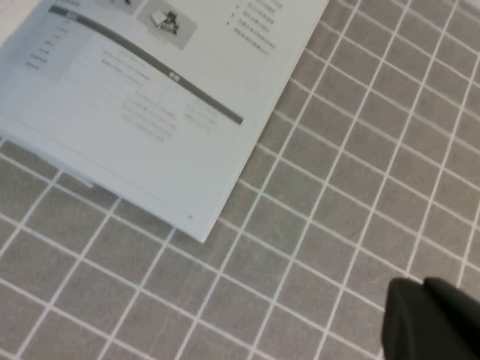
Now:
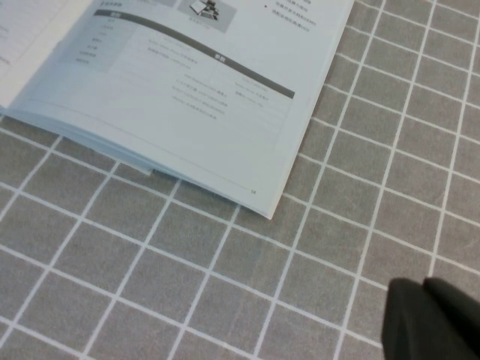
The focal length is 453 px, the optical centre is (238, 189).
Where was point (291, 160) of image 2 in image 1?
[230, 186]
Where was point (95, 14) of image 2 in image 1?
[50, 10]
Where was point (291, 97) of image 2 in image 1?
[239, 123]
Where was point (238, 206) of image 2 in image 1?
[174, 228]
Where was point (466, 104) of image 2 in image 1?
[401, 145]
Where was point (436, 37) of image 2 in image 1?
[387, 72]
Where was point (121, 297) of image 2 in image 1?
[54, 306]
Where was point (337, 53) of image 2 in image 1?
[291, 79]
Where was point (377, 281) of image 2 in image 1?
[289, 307]
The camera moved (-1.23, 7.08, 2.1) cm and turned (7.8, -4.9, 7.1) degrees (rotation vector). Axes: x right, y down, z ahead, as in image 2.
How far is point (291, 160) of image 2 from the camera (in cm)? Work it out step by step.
In image 1: (230, 186)
Lens distortion: small
Without the rotation = (230, 186) rotated by (-7.8, 4.9, -7.1) degrees = (272, 247)
Disparity in y = 247 - 160 = 87 px
Pixels from centre = 247 - 189 = 58 px
Depth = (focal length × move down - pixels from centre × move ahead) / disparity = (453 × 7.08 - 58 × 2.1) / 87 = (3207.24 - 121.8) / 87 = 3085.44 / 87 = 35.5 cm
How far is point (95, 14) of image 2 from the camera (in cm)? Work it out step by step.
In image 1: (50, 10)
Lens distortion: small
Without the rotation = (50, 10) rotated by (-7.8, 4.9, -7.1) degrees = (85, 103)
Disparity in y = 103 - 14 = 89 px
Pixels from centre = 103 - 189 = -86 px
Depth = (focal length × move down - pixels from centre × move ahead) / disparity = (453 × 7.08 - (-86) × 2.1) / 89 = (3207.24 - (-180.6)) / 89 = 3387.84 / 89 = 38.1 cm
